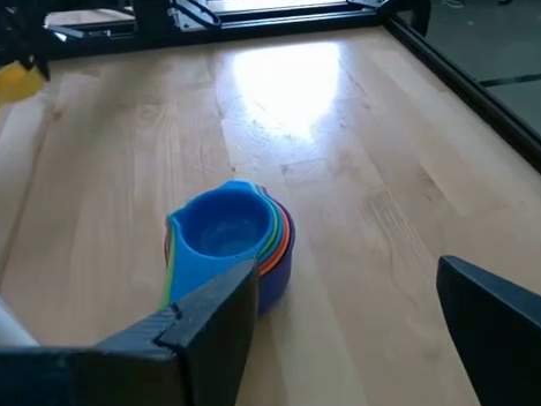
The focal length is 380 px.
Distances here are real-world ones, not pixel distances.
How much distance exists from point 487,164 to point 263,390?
307 mm

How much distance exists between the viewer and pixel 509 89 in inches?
80.38

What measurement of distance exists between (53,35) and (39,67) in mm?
190

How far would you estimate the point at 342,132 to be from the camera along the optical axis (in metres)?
0.414

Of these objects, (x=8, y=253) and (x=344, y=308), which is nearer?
(x=344, y=308)

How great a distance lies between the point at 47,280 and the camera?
0.298 metres

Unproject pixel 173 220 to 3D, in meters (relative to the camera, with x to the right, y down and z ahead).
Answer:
(-0.059, 0.011, 0.240)

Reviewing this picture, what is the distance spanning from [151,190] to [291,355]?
0.204 meters

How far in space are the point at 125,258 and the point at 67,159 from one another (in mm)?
156

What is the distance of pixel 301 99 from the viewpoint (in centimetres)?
46.3

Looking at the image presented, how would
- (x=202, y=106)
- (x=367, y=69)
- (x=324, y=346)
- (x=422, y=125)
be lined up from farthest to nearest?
(x=367, y=69), (x=202, y=106), (x=422, y=125), (x=324, y=346)

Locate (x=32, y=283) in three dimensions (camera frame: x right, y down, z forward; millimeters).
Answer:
(-177, 60, 298)

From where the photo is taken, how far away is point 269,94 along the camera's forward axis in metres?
0.474

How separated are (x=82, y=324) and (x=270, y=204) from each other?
0.155m

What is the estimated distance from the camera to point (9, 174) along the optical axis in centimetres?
38.8

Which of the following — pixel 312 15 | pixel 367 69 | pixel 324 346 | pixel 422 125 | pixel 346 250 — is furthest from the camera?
pixel 312 15

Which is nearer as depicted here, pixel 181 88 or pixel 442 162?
pixel 442 162

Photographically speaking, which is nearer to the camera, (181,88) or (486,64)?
(181,88)

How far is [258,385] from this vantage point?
0.762ft

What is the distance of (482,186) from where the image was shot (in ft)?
1.122

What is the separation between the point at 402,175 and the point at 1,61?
1.809 ft

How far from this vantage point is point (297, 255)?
0.984 ft

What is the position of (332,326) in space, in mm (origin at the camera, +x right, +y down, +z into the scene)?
(44, 86, 255)
